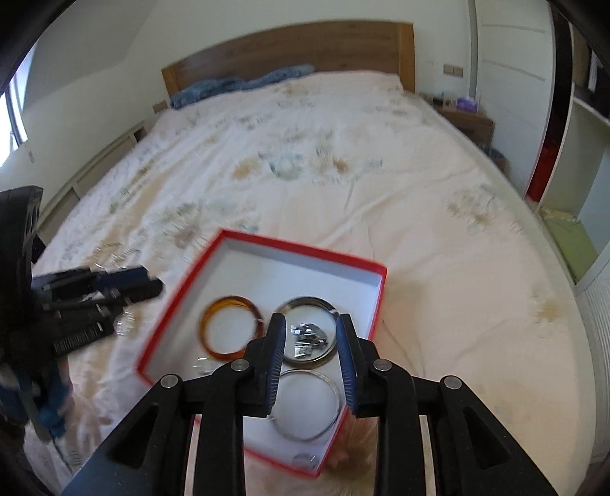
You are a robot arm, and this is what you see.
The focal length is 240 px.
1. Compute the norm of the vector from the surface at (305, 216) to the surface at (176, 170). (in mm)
454 mm
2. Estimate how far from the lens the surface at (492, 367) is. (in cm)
15.5 cm
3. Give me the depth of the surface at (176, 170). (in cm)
53.5 cm
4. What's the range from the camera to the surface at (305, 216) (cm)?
32.8 cm
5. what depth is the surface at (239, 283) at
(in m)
0.272 m
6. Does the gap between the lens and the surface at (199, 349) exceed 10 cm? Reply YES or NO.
YES
